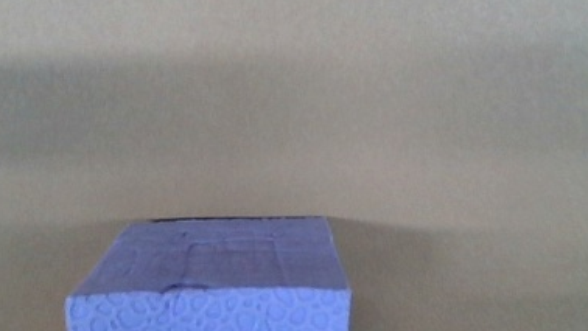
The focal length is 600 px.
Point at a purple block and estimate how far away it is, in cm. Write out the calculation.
Pixel: (193, 303)
Edges: (65, 309), (348, 301)
Apparent size = sqrt((348 - 65)^2 + (309 - 301)^2) = 283 px
Physical size: about 5.4 cm
Distance = focal length * physical size / apparent size = 600 * 5.4 / 283 = 11.4 cm
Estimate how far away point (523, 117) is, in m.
0.167
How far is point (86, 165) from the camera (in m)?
0.181
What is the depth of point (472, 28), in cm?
16.3
